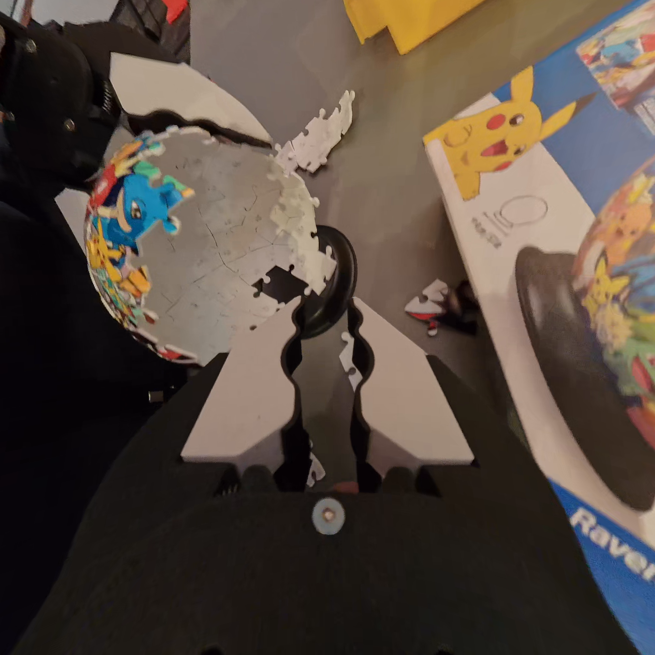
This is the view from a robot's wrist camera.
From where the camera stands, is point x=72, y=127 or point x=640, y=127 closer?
point x=640, y=127
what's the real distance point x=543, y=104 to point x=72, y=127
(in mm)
232 mm
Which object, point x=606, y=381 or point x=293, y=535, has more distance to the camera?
point x=606, y=381
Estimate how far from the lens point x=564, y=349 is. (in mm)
88 mm
